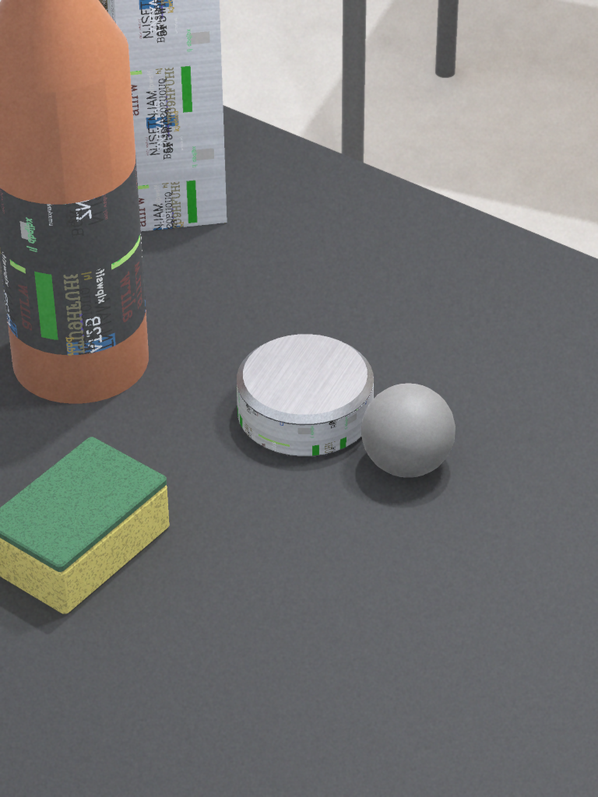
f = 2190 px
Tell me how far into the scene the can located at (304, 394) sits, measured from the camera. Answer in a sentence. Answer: I'd estimate 1.33 m.
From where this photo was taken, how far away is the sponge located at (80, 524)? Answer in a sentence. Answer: It's 1.24 m away.
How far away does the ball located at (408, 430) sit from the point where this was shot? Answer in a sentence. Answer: Its depth is about 1.29 m.
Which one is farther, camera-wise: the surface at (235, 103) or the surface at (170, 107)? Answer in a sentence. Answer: The surface at (235, 103) is farther.
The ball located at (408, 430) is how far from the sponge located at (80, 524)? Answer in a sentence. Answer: They're about 0.20 m apart.
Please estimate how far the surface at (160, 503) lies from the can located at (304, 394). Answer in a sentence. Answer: I'd say 0.12 m.
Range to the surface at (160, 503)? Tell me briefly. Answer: 1.28 m, roughly.
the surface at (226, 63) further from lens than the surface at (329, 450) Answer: yes
